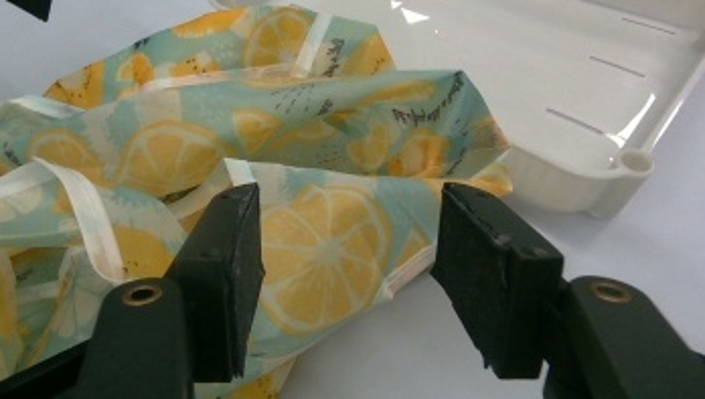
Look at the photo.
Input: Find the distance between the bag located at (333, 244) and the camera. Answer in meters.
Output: Approximately 0.145 meters.
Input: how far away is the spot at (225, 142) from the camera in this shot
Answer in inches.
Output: Approximately 6.1 inches.
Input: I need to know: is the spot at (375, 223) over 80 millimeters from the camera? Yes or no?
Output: Yes.
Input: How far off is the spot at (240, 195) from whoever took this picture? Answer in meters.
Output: Approximately 0.100 meters.
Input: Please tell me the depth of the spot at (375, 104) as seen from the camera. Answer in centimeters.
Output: Approximately 17.2 centimeters.
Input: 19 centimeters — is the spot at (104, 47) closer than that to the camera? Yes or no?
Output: No.
